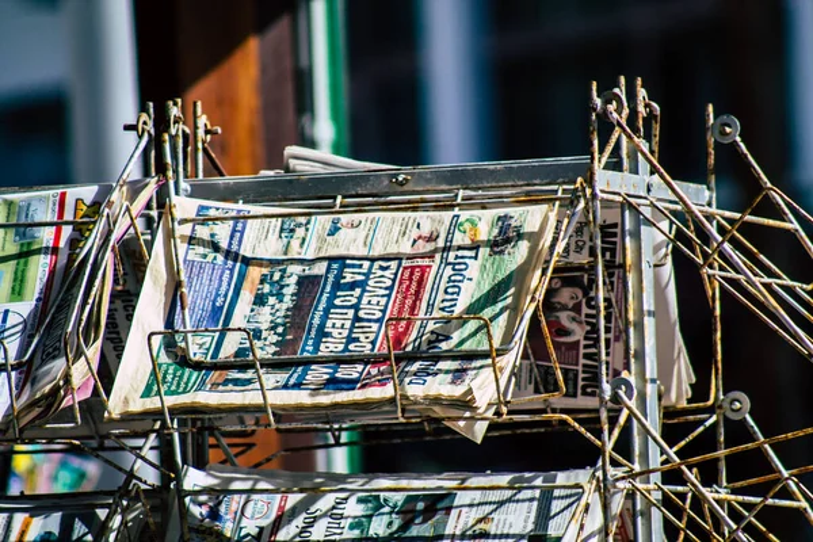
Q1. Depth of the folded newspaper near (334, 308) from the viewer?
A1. 1.73 meters

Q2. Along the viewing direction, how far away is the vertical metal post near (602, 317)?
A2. 1.67 meters

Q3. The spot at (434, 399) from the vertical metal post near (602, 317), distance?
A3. 0.17 meters

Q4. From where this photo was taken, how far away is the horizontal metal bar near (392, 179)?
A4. 1.81 meters

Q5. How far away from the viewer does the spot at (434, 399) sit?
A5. 1.62 meters

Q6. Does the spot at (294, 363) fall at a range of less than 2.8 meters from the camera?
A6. yes

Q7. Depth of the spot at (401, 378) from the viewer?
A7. 1.65 meters

